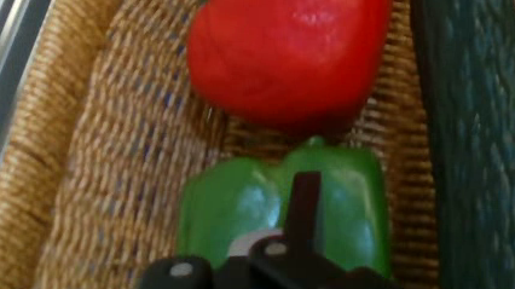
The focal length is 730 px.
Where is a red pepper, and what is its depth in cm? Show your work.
Pixel: (285, 44)
Edges: (203, 7), (380, 55)
Size in pixels = √((380 - 203)² + (55 - 7)²) = 183 px
Real size ≈ 6.2 cm
Distance from the camera = focal length · real size / size in pixels = 730 · 6.2 / 183 = 24.7 cm
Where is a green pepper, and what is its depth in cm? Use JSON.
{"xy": [237, 198], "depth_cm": 21.2}
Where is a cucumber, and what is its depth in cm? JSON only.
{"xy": [503, 253], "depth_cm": 19.2}
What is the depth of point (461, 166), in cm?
20.8
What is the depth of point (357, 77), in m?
0.243
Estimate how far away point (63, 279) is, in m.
0.241
